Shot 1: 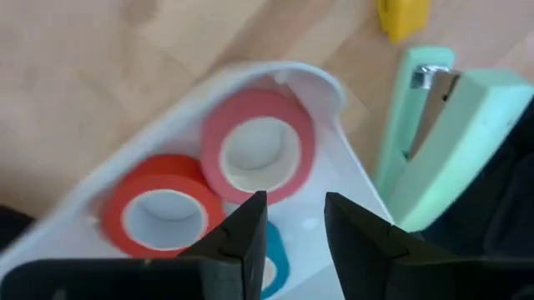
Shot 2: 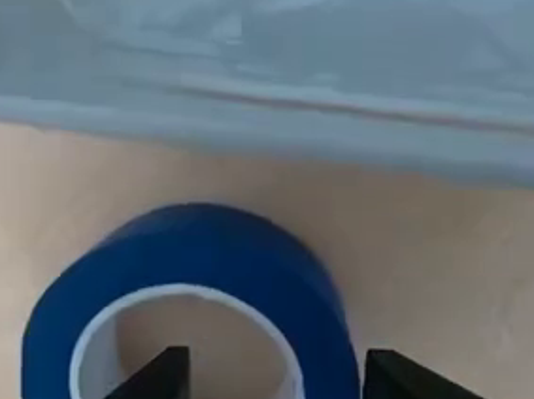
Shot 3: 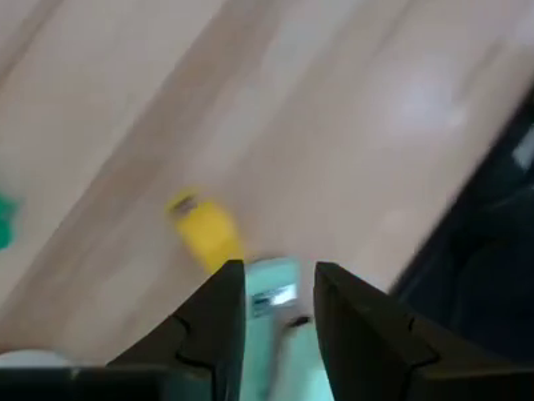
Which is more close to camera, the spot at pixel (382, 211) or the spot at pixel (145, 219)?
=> the spot at pixel (145, 219)
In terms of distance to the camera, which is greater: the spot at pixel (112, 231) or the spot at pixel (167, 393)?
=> the spot at pixel (112, 231)
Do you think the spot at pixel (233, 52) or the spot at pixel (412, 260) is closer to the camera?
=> the spot at pixel (233, 52)
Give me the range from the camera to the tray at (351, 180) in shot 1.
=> 18.2 cm
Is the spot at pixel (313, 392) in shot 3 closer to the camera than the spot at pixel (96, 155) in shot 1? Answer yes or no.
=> no
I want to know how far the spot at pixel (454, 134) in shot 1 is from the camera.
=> 13.7 cm
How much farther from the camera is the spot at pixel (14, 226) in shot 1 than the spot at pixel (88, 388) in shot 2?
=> 4.8 cm
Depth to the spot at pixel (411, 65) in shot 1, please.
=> 16.0 cm
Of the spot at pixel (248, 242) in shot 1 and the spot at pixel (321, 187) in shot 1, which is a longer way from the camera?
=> the spot at pixel (321, 187) in shot 1
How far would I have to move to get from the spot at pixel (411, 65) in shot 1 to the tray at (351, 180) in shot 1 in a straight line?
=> 8.0 cm
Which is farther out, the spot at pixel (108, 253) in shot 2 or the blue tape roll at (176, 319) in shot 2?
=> the blue tape roll at (176, 319) in shot 2
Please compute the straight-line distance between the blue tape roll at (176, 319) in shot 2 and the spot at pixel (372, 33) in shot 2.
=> 6.5 cm
